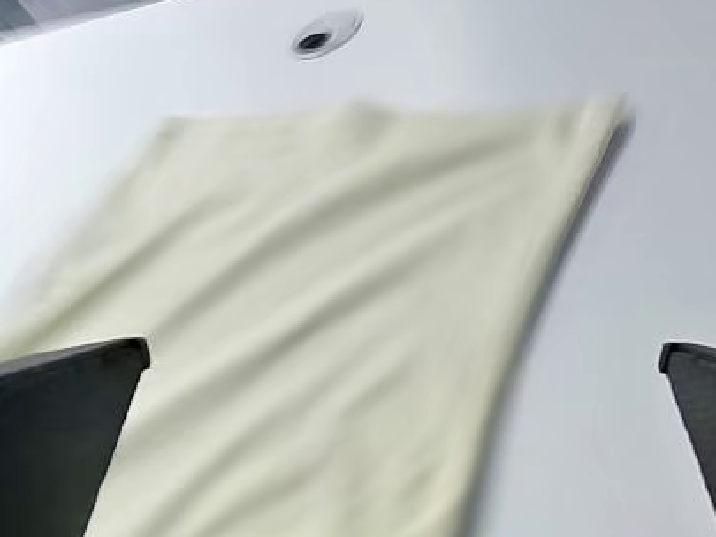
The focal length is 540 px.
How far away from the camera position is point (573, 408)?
17.4 centimetres

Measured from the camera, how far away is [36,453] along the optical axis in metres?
0.072

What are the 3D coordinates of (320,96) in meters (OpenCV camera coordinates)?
(-0.024, -0.114, 0.375)

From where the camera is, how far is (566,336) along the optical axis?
19.3cm

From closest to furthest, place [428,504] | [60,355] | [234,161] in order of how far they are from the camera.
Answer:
[60,355]
[428,504]
[234,161]

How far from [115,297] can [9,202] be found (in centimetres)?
19.4

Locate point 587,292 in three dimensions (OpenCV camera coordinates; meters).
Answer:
(0.090, 0.009, 0.202)

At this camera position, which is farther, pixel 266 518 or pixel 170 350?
pixel 170 350

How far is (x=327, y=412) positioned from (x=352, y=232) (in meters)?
0.099

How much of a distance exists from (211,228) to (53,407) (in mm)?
249

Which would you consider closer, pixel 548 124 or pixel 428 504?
pixel 428 504

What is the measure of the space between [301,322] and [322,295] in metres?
0.016

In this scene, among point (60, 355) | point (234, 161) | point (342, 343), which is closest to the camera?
point (60, 355)

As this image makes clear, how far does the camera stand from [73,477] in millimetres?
81

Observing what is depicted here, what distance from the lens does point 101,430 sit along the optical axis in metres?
0.089

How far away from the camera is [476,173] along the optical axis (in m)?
0.270

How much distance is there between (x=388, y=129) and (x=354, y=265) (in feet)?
0.341

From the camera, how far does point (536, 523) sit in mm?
155

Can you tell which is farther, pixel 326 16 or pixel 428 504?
pixel 326 16

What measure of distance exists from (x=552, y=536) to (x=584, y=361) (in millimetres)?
62

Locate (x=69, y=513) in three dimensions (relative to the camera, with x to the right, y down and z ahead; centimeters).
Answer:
(-4.2, 3.6, 7.9)

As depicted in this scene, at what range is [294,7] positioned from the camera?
0.487m

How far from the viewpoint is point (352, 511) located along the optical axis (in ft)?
0.584
